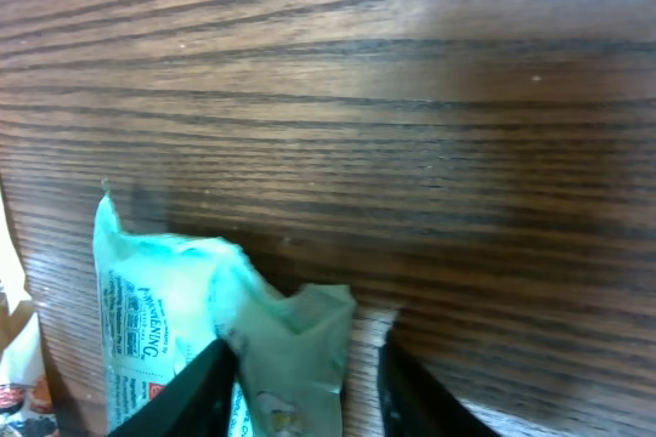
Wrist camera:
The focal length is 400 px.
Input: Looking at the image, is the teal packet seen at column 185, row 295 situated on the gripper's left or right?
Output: left
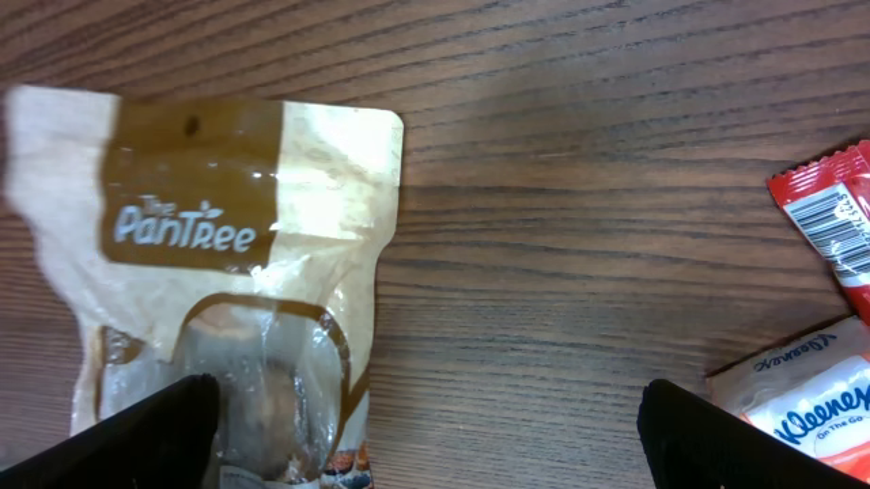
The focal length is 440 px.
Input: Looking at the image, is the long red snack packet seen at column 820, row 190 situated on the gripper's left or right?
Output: right
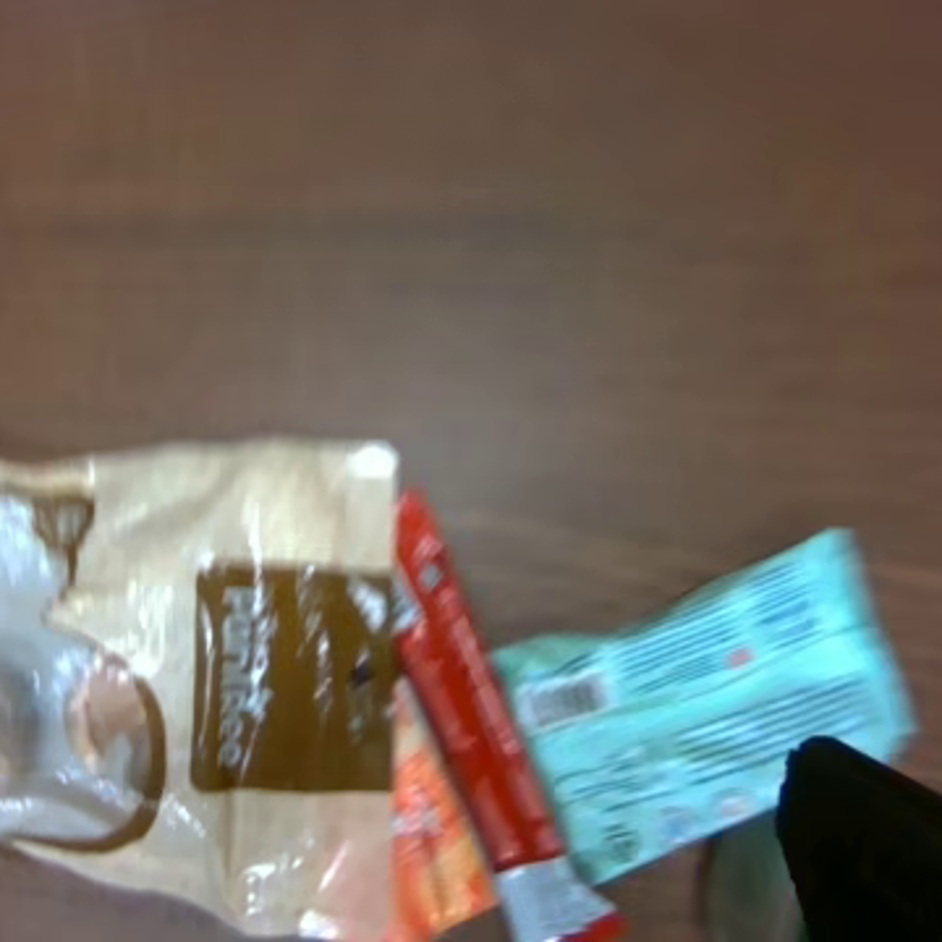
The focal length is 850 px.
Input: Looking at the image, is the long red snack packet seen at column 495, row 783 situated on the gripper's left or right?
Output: right
